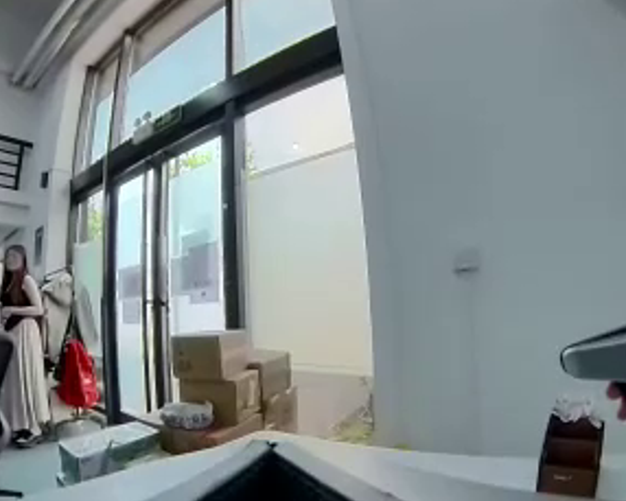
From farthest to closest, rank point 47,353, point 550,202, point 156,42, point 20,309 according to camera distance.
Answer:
point 156,42 > point 47,353 > point 20,309 > point 550,202

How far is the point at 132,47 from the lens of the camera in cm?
322.6

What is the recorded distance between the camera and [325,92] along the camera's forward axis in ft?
6.437

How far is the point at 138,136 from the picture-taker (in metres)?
2.576

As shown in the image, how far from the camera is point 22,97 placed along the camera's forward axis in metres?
3.621

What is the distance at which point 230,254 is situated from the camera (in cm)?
202.6

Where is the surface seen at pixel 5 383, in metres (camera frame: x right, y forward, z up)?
(-2.362, 1.777, -1.003)

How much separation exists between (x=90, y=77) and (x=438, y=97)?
445.5 centimetres

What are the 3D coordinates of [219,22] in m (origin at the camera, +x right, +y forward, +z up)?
(-0.745, 2.549, 2.010)

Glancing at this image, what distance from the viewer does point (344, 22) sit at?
155.9 centimetres

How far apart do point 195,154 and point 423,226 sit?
1837 mm

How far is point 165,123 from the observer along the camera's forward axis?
244.7 centimetres

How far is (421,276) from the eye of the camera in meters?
1.259

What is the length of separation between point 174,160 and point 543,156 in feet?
7.982

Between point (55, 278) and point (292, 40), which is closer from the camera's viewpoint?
point (292, 40)

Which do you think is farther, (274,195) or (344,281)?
(274,195)

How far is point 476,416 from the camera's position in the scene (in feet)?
3.539

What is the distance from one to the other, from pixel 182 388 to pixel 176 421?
0.141 m

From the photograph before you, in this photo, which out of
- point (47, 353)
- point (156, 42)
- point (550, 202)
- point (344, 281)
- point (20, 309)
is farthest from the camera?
point (156, 42)

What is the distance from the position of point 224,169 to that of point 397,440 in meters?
1.860

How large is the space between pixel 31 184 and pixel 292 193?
12.726 ft

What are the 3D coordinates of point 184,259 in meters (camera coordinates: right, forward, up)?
(-0.918, 2.266, -0.053)

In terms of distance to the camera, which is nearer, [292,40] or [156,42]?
[292,40]
